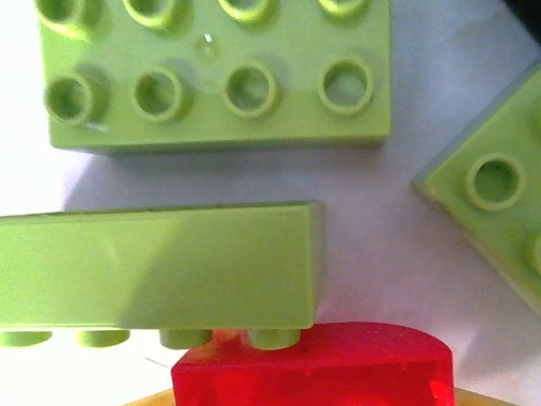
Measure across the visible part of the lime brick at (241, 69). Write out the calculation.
True span ~ 6.2 cm
Edges: (44, 69), (390, 69)
Apparent span = 390 - 44 = 346 px
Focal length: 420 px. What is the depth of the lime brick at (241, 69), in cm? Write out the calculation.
Distance = focal length * true span / apparent span = 420 * 6.2 / 346 = 7.5 cm
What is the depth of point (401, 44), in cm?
8.8
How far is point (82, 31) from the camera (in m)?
0.073
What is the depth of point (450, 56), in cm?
8.7
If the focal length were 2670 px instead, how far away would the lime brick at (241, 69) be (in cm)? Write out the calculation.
Distance = focal length * true span / apparent span = 2670 * 6.2 / 346 = 47.8 cm
